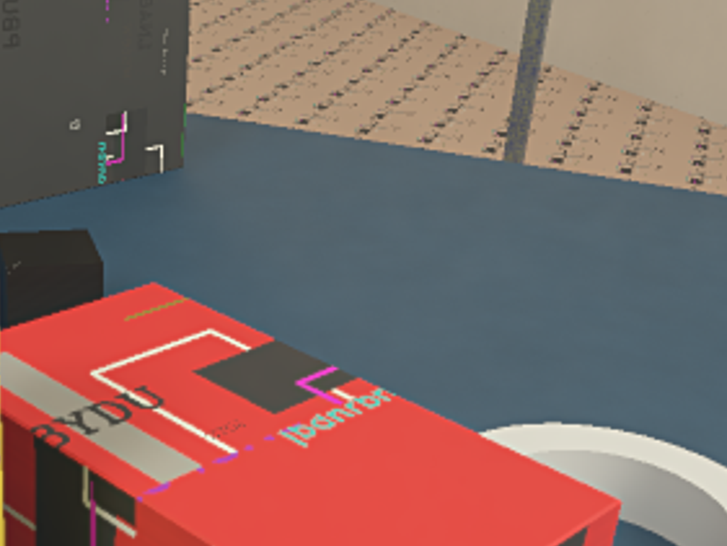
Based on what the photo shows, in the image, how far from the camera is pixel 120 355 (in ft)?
1.232

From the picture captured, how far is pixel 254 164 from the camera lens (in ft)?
2.569

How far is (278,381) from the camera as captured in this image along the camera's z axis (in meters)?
0.371

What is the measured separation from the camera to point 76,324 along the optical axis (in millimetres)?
392

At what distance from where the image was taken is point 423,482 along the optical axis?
327mm

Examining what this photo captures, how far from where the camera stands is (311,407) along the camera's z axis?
0.358 meters

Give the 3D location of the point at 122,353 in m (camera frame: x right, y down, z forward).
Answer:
(-0.072, 0.024, 0.377)

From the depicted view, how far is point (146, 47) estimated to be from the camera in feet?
2.341

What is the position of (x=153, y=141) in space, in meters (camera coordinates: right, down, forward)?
(-0.121, -0.077, 0.739)

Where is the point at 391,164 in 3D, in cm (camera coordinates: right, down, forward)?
(1.7, -6.7, 80.8)

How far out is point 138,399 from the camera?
35.1 centimetres

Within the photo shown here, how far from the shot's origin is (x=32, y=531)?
34.1 cm
